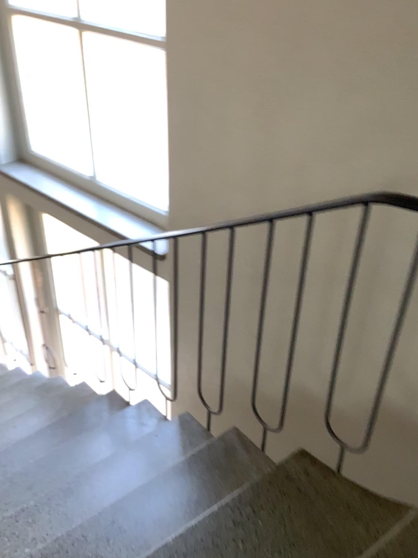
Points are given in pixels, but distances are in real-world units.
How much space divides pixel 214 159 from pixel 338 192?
1.84 feet

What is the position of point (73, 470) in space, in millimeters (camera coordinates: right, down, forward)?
(-530, 748, 2251)

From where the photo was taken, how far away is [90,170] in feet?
10.7

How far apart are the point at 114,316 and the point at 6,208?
155 cm

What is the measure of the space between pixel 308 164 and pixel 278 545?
1192 mm

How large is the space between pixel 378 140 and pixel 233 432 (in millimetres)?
1212

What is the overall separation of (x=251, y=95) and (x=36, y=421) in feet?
6.27

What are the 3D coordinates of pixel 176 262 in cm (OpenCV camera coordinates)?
(-15, -8, 267)

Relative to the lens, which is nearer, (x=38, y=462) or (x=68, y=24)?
(x=38, y=462)

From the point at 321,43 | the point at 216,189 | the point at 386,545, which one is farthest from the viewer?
the point at 216,189

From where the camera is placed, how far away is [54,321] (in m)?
3.62

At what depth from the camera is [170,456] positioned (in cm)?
219

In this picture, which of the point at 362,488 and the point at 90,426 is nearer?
the point at 362,488

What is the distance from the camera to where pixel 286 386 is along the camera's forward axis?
2.00 m

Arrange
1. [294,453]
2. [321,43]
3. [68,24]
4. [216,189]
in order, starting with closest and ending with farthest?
[321,43] < [294,453] < [216,189] < [68,24]

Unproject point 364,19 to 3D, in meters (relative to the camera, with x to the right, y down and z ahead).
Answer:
(0.44, -0.73, 1.64)

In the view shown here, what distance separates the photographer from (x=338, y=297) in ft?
6.92

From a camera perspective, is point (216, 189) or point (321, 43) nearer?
point (321, 43)

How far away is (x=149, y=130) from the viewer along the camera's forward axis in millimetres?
2800

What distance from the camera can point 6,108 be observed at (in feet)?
11.5

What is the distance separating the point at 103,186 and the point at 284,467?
200 centimetres

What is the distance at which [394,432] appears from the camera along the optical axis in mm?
2161

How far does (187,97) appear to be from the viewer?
7.31 feet
